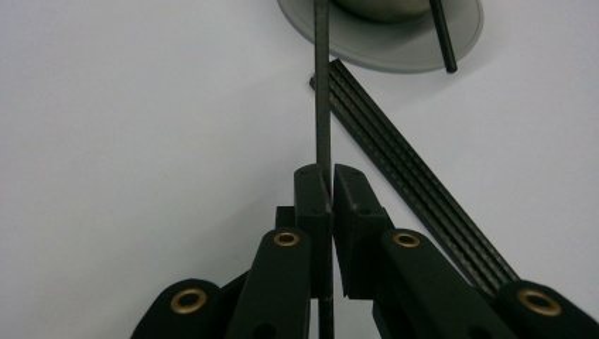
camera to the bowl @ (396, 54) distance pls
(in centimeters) Roughly 20.0 cm.
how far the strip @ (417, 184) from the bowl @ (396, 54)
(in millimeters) It's about 91 mm.
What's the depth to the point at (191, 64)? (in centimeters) The depth is 18.4 cm.
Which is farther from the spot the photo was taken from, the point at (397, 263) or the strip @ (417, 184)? The strip @ (417, 184) is more distant.
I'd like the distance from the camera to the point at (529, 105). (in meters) The camera is 0.200 m from the point at (529, 105).
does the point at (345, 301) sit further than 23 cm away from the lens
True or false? false
